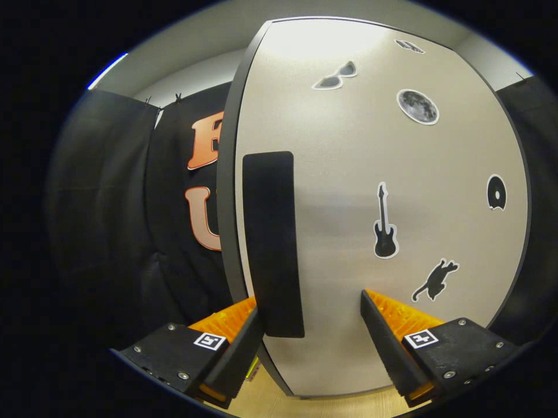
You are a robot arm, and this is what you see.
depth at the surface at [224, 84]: 76.8 centimetres
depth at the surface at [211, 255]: 73.0 centimetres
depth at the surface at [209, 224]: 72.9 centimetres
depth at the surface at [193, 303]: 74.4 centimetres
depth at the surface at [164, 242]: 76.4 centimetres
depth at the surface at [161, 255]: 75.2 centimetres
